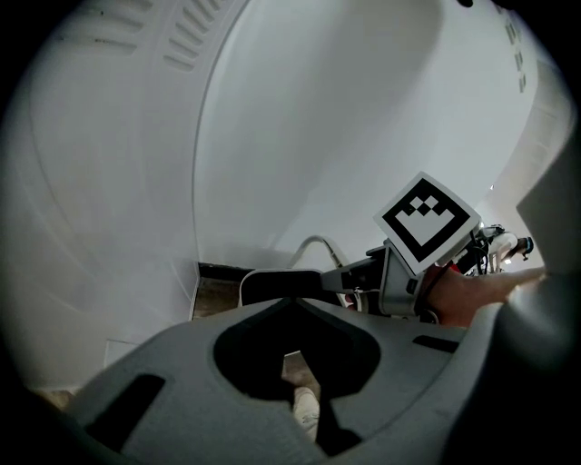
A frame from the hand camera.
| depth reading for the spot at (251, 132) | 17 cm. |
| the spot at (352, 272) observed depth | 14 cm. |
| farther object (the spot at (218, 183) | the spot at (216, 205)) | The spot at (216, 205). |
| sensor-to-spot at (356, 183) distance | 26 cm. |
